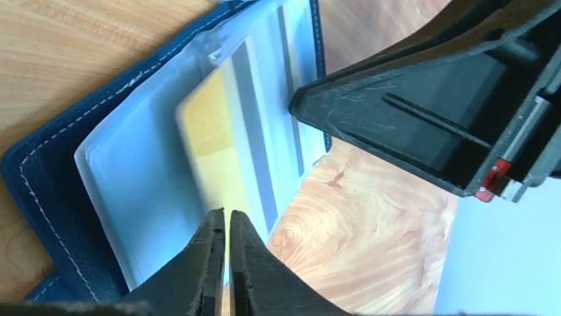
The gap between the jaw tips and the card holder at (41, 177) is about 5.8 cm.
